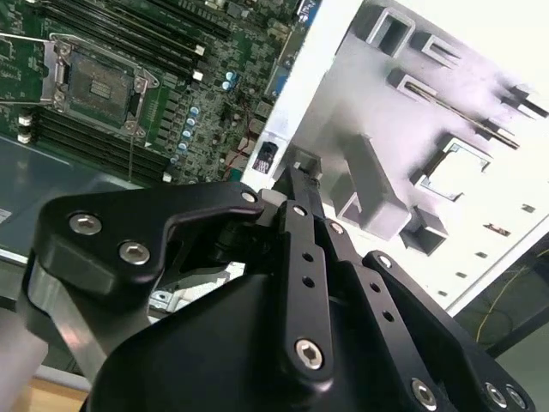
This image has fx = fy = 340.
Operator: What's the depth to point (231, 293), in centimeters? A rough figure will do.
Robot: Its depth is about 8 cm.
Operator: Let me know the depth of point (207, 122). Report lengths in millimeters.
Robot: Its depth is about 345 mm.
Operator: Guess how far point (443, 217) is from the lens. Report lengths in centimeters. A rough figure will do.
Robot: I'd say 41 cm.
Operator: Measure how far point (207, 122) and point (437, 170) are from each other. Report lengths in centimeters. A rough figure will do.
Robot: Straight line: 25 cm.
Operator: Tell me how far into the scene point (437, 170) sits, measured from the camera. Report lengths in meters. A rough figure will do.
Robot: 0.36 m, roughly.
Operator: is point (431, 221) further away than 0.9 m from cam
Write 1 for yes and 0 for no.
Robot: 0
